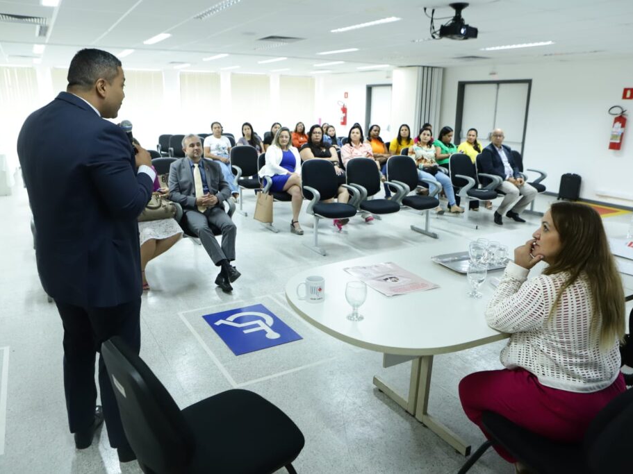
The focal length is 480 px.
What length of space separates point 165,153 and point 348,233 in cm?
528

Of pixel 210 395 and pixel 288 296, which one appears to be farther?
pixel 210 395

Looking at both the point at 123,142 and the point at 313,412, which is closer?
the point at 123,142

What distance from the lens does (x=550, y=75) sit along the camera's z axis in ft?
30.0

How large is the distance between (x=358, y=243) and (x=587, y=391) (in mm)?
3987

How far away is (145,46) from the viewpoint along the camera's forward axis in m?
8.46

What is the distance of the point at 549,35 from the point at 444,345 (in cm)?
583

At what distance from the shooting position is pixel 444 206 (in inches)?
284

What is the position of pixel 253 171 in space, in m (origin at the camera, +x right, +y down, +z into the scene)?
(-0.95, -0.99, 7.13)

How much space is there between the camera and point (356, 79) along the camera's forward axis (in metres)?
14.6

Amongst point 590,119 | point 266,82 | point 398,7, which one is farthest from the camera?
point 266,82

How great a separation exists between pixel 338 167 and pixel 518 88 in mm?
5266

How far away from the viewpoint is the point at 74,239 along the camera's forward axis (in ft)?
5.46

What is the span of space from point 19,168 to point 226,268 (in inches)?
419

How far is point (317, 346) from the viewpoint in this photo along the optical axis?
3.09 meters

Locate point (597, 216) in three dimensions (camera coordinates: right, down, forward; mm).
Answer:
(955, -71, 1610)

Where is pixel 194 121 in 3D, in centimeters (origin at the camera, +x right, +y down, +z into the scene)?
(-378, -361, 1483)

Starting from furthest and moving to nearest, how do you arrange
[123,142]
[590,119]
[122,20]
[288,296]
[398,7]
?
[590,119], [122,20], [398,7], [288,296], [123,142]

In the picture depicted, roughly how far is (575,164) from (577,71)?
5.57 ft

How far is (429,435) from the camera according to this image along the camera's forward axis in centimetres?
224

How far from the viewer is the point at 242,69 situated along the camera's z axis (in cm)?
1357

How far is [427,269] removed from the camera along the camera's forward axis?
2.36 m

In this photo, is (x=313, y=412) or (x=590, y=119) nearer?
(x=313, y=412)
